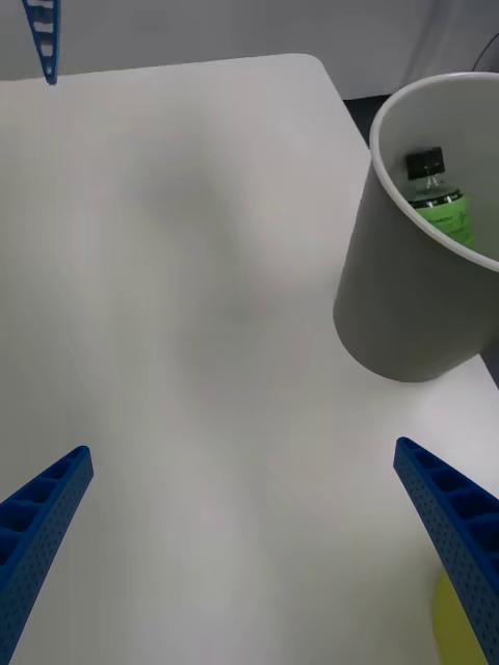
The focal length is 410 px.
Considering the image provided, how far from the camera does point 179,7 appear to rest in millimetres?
1373

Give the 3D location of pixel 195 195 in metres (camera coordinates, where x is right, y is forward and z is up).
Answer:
(-0.069, 0.570, 0.196)

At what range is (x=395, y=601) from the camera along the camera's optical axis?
350 millimetres

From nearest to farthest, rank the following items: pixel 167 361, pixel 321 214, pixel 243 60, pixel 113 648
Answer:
pixel 113 648 < pixel 167 361 < pixel 321 214 < pixel 243 60

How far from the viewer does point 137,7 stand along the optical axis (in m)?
1.34

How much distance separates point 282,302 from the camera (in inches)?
19.36

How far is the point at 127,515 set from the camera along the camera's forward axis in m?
0.37

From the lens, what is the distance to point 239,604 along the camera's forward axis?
0.34 meters

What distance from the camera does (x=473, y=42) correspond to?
1.79 metres

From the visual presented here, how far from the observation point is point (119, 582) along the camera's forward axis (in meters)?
0.34

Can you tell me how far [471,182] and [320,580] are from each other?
402mm

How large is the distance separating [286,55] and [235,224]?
429mm

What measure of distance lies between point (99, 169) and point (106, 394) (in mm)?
343

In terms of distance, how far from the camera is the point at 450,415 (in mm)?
435

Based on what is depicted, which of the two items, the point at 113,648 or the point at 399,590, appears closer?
the point at 113,648

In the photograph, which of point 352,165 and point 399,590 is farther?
point 352,165

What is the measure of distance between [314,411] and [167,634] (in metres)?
0.24

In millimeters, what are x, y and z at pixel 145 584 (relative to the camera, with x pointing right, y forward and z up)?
(-86, 346, -213)

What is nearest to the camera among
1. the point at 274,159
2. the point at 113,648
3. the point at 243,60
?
the point at 113,648

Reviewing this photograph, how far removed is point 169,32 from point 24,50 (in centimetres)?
49.5

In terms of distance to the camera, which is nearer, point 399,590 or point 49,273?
point 399,590

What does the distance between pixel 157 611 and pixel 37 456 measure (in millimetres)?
177

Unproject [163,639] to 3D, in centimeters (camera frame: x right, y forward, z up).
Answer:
(-6.6, 32.9, -24.8)
